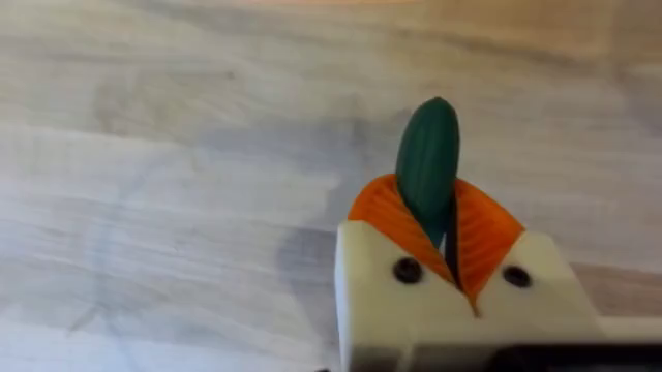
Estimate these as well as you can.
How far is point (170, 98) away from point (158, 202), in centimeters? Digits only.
8.5
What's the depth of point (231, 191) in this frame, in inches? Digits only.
11.7
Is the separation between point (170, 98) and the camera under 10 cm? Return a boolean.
False
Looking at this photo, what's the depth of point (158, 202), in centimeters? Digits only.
29.8
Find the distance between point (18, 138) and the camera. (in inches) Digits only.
12.0
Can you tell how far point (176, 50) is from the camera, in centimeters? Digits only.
31.0
